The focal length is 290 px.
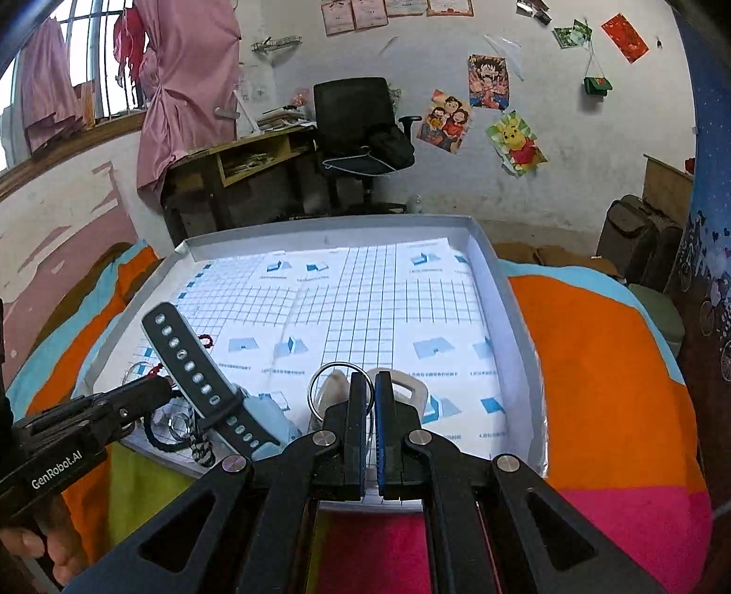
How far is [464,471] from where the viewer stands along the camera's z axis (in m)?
0.061

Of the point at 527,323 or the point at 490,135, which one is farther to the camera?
the point at 490,135

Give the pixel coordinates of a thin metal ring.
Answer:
(340, 389)

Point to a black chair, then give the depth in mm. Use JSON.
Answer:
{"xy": [358, 125], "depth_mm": 1396}

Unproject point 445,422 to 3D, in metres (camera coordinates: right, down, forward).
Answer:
(0.045, 0.070, 0.146)

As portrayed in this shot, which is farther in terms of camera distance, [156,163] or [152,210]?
[152,210]

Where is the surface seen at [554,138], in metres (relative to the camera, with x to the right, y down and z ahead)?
(1.183, -1.009, 1.314)

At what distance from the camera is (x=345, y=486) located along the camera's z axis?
0.064 metres

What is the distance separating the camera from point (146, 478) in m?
0.139

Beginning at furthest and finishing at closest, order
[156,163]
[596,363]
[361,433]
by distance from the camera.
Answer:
[156,163], [596,363], [361,433]

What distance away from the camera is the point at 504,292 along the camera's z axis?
19.0cm

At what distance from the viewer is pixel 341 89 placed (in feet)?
4.483

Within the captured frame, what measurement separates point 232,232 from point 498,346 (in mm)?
293

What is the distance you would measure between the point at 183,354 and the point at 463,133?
1.882m

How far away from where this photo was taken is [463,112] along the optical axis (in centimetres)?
142.6

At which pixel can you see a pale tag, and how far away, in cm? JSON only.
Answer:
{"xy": [409, 389], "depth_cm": 14.1}

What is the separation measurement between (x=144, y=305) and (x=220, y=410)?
0.778 ft

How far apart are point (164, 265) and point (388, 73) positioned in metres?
1.780

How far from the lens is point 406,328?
7.97 inches

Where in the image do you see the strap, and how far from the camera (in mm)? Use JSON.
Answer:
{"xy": [198, 374], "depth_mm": 95}

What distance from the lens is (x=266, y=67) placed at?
1.408 meters
